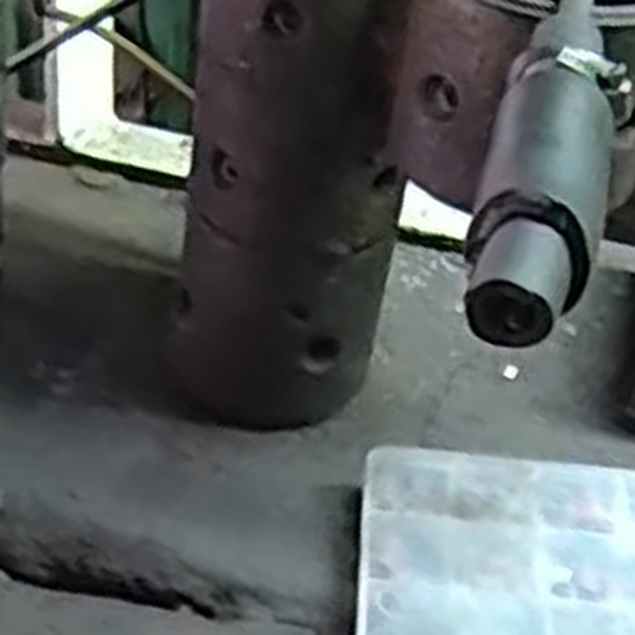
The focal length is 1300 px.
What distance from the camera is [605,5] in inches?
15.61

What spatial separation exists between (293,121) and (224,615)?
19.1cm

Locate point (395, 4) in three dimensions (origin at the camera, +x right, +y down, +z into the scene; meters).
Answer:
(0.027, -0.110, 0.450)

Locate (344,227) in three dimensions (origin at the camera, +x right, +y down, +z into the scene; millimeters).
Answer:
(11, -36, 514)

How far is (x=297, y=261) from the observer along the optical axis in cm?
51.9

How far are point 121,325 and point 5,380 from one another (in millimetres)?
59

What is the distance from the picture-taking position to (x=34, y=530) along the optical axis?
522 millimetres

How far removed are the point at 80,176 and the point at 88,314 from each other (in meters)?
0.120

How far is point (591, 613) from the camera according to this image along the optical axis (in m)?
0.489

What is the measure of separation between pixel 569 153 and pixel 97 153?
44.4cm

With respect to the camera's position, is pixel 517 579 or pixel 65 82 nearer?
pixel 517 579

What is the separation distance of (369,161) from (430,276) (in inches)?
7.20

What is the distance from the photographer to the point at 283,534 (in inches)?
20.95

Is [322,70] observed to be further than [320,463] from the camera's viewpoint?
No

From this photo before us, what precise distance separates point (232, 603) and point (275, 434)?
0.083 m

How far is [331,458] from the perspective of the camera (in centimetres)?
56.2

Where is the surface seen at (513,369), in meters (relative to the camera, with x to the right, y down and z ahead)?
(0.091, 0.024, 0.610)

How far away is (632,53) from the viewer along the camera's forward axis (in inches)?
15.87

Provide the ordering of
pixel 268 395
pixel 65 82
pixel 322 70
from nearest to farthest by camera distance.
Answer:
pixel 322 70 → pixel 268 395 → pixel 65 82

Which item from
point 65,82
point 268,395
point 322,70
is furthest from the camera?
point 65,82

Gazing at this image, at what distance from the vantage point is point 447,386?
59.8 centimetres

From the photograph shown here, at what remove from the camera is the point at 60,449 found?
55.0 cm

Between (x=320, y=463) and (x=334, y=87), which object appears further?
(x=320, y=463)
